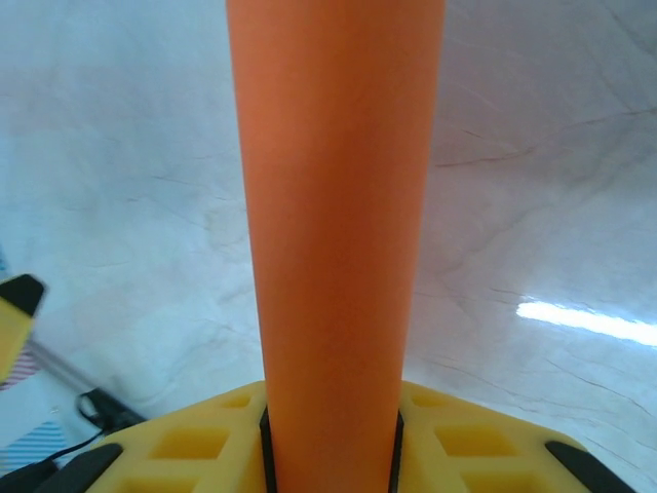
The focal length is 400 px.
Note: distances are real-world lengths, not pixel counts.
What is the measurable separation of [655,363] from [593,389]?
0.02 meters

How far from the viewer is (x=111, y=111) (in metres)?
0.25

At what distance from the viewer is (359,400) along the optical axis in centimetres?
6.5

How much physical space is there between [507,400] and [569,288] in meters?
0.06

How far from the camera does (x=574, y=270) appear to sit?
13.1 centimetres

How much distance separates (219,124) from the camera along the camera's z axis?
202mm

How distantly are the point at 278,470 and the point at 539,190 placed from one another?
4.41 inches

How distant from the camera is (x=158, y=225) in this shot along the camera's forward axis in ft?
0.88

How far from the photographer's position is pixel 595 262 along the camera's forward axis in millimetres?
127

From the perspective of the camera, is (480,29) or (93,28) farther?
(93,28)

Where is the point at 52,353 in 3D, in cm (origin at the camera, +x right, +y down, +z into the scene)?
(-36.0, 14.1, 53.1)

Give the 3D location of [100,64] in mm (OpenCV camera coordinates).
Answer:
(-136, -112, 243)

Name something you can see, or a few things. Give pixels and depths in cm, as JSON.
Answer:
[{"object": "paper", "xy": [334, 205], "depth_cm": 5.2}]

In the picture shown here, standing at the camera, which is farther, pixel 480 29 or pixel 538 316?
pixel 538 316

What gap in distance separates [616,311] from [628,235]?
0.085ft

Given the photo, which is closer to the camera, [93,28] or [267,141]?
[267,141]

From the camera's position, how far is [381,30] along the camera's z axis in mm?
45

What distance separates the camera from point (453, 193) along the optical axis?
146 millimetres
